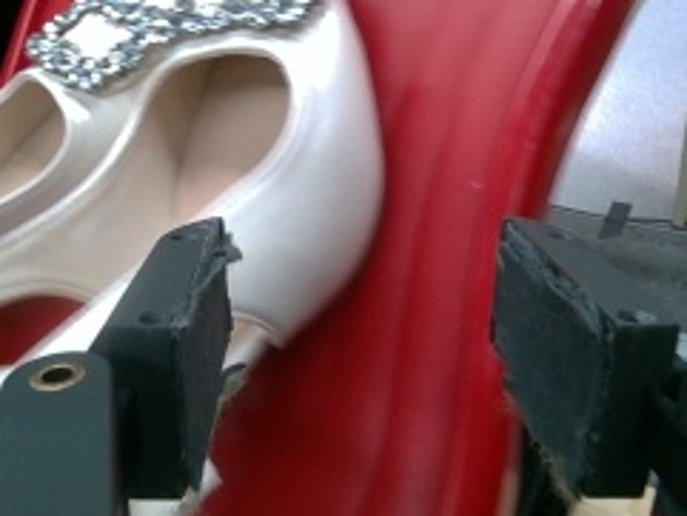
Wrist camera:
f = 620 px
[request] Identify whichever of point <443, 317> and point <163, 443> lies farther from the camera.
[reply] Point <443, 317> is more distant.
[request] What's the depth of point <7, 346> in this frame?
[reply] Point <7, 346> sits about 24.1 cm away.
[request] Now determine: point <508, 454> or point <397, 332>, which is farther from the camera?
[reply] Point <397, 332> is further.
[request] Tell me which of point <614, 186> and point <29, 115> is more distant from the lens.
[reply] Point <614, 186> is more distant.
